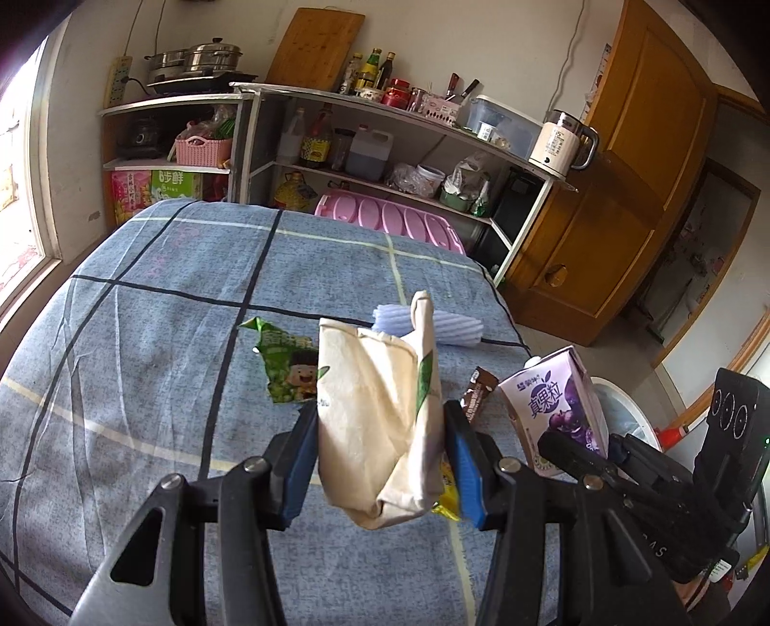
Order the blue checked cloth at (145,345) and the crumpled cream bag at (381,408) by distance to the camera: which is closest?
the crumpled cream bag
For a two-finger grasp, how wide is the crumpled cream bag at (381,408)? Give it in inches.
1.8 in
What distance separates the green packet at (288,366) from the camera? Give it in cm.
20.9 cm
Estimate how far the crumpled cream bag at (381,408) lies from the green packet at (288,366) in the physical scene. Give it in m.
0.129 m
